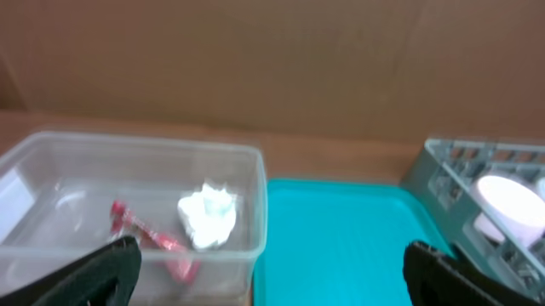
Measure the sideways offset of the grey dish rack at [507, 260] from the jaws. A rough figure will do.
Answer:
Right by 299 mm.
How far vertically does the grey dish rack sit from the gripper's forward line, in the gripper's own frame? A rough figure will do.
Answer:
Down by 204 mm.
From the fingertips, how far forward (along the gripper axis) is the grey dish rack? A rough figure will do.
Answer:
184 mm.
